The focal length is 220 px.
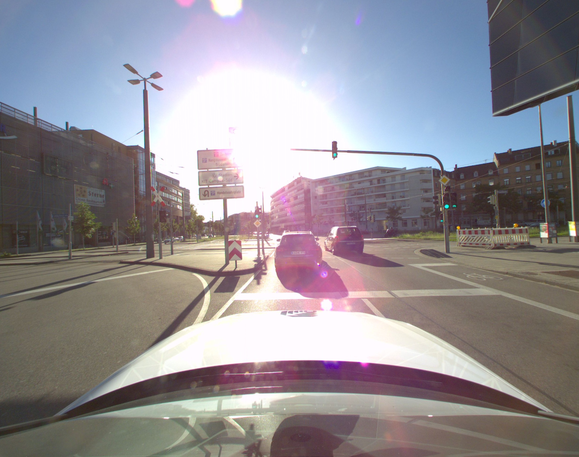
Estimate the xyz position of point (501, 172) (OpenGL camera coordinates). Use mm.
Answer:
(64033, 16838, -64685)

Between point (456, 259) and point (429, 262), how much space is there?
134 centimetres

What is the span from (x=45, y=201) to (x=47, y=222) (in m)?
3.79

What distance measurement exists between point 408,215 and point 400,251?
62.5 meters

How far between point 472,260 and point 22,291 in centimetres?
1579

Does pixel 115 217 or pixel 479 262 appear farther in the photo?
pixel 115 217

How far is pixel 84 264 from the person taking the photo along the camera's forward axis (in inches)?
584

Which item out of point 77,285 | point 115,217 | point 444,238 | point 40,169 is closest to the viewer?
point 77,285

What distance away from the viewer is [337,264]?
9.20 meters

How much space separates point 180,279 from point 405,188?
72842mm

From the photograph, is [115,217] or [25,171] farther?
[115,217]

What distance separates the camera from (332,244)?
1225 cm

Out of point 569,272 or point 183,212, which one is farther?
point 183,212

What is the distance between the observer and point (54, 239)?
4293 cm

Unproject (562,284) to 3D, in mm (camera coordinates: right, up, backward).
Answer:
(6538, -1326, -5118)

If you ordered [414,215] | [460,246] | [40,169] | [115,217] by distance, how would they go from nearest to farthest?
1. [460,246]
2. [40,169]
3. [115,217]
4. [414,215]

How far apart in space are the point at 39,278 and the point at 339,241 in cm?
1363

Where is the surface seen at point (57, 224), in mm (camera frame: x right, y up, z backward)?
(-43706, 762, -43033)

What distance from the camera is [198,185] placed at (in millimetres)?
9808

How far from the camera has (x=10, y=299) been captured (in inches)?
245

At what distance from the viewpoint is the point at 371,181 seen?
73.4 m

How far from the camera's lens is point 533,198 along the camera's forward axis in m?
50.0

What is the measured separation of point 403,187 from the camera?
67.9 metres
